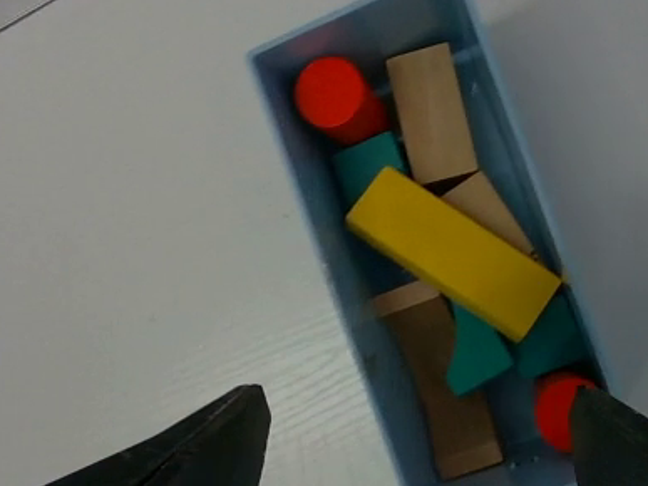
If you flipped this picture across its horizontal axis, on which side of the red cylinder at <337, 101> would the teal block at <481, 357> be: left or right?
right
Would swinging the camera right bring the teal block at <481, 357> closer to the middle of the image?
yes
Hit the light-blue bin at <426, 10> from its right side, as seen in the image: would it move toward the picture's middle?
yes
